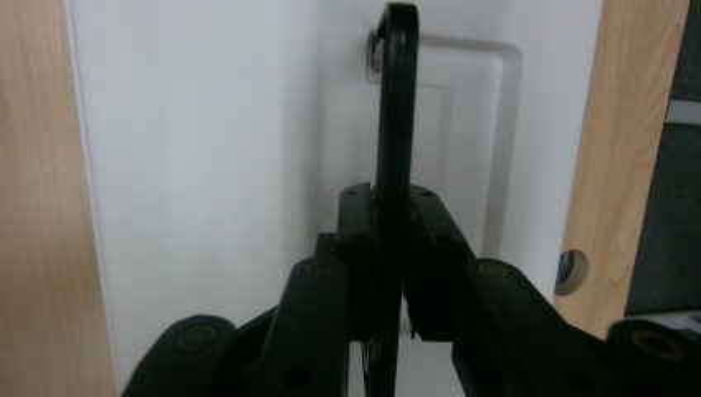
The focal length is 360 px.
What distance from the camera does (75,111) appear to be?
0.713 ft

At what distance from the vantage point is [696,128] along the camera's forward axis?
1124mm

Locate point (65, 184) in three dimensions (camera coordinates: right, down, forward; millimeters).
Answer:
(-180, -9, 226)

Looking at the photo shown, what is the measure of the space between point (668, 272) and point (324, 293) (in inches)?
65.10

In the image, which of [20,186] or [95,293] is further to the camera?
[95,293]

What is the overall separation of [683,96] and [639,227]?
1.070 m

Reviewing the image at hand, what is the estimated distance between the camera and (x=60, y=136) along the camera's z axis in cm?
21.9

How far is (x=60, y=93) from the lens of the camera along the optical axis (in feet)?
0.701

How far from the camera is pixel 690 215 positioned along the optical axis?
1.213 m

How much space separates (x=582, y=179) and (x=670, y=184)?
45.97 inches

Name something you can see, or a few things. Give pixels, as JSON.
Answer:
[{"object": "lid", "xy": [205, 166]}]

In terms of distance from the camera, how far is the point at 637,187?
1.147 feet

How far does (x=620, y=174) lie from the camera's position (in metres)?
0.340

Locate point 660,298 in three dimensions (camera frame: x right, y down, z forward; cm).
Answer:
(111.1, 35.5, 127.1)

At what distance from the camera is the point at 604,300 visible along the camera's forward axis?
0.376 metres

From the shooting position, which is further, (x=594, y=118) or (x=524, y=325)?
(x=594, y=118)

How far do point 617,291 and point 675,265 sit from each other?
4.045ft

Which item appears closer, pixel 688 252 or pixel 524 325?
pixel 524 325
